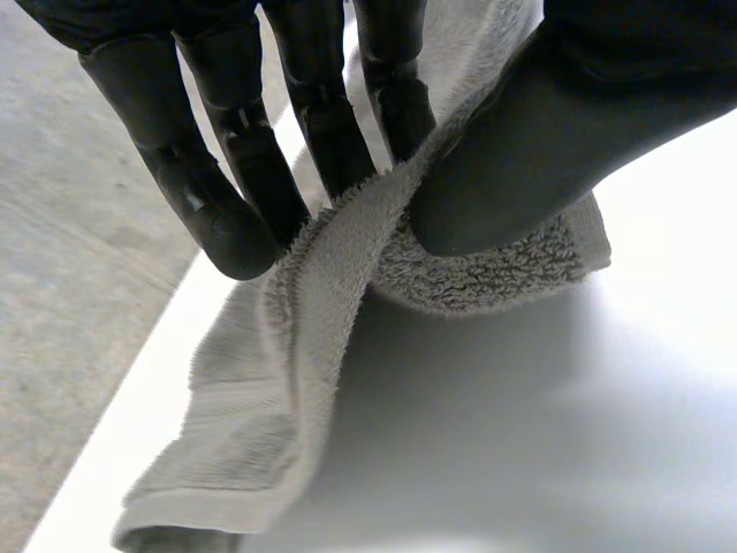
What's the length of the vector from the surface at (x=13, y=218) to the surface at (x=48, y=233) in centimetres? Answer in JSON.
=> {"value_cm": 4.2}
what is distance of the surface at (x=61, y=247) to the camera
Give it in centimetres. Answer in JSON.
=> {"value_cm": 62.6}
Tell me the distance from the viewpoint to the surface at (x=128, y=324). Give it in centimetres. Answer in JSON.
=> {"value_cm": 66.6}
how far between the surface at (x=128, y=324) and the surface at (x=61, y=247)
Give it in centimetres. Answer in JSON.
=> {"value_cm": 13.9}
